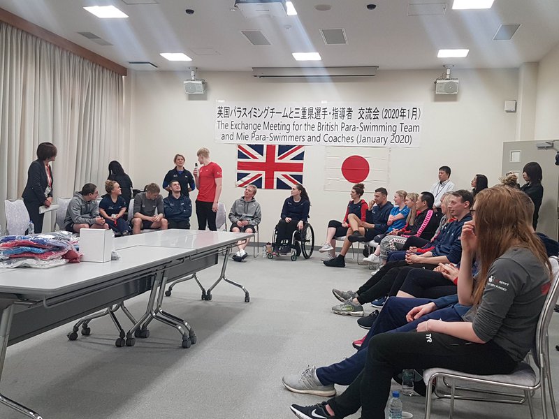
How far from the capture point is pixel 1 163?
6121 mm

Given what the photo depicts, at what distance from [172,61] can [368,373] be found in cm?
715

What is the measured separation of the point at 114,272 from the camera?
2.34 metres

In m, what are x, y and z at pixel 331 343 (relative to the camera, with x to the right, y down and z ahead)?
(0.35, 0.90, 3.42)

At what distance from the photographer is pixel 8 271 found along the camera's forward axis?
88.9 inches

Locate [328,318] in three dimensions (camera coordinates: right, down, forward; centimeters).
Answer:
(40, 87, 406)

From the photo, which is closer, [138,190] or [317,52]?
[317,52]

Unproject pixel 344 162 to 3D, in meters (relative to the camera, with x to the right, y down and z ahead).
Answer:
(1.06, -0.78, 8.32)

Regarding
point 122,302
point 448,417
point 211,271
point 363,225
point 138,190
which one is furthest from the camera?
point 138,190

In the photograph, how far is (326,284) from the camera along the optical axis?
550cm

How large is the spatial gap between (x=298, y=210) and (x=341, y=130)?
180 centimetres

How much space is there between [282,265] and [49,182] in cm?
301

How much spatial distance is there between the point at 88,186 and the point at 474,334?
4.98 metres

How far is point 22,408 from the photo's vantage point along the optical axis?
202 centimetres

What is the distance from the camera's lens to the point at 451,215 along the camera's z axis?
3777 millimetres

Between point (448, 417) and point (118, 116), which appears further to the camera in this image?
point (118, 116)

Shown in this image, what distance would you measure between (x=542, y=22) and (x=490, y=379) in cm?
505

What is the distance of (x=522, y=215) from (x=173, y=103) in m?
7.76

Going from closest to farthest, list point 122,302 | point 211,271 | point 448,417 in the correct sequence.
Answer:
point 448,417 → point 122,302 → point 211,271

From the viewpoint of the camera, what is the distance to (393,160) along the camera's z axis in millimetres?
8172

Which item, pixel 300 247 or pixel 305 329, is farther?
pixel 300 247

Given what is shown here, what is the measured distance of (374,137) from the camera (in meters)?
8.23

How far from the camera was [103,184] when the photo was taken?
8.38 m
